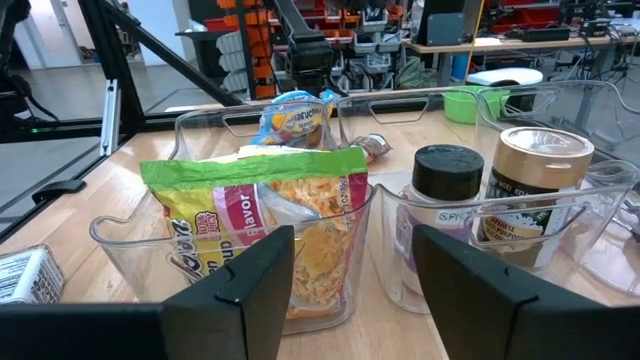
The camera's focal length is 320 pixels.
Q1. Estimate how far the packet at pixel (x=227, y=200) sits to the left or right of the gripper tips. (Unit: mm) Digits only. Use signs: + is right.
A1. -58

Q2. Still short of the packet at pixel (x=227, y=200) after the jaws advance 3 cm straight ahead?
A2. yep

